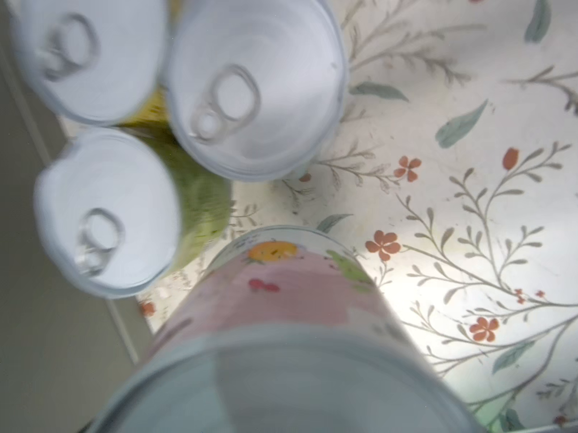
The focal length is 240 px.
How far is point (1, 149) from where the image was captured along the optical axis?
0.15 m

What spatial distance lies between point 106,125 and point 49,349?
0.13 metres

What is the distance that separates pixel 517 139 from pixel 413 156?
0.05 meters

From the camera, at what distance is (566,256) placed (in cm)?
14.2

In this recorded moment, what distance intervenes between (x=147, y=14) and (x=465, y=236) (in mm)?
195

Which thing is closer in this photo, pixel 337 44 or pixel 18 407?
pixel 337 44

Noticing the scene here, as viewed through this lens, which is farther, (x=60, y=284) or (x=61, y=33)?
(x=60, y=284)

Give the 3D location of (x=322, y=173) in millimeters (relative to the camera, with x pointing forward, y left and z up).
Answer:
(156, -21, 26)

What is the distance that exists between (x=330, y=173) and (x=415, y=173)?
0.05 metres

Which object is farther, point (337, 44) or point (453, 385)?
point (453, 385)

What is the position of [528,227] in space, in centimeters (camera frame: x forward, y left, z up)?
(14.3, -13.8, -0.6)

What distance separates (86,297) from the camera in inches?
6.60

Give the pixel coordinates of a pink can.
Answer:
[281,300]

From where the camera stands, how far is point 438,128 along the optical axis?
0.14 meters

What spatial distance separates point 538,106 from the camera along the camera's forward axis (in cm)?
13.4

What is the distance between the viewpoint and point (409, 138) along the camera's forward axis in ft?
0.48

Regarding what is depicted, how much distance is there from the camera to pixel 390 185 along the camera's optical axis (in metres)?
0.15

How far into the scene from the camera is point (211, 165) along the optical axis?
0.337 feet
